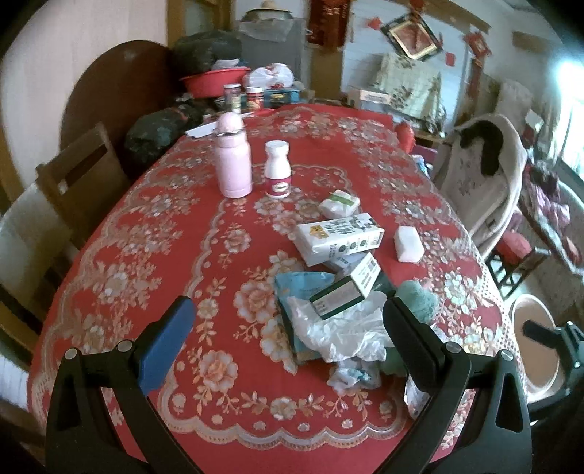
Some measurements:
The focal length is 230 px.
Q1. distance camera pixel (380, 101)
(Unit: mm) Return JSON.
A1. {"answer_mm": 732}

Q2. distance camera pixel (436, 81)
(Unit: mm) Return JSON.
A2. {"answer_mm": 1828}

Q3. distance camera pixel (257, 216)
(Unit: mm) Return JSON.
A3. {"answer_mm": 396}

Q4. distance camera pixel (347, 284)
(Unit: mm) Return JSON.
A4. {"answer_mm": 186}

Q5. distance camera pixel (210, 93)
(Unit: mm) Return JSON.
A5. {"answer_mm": 1076}

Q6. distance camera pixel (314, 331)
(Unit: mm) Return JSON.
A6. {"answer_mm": 195}

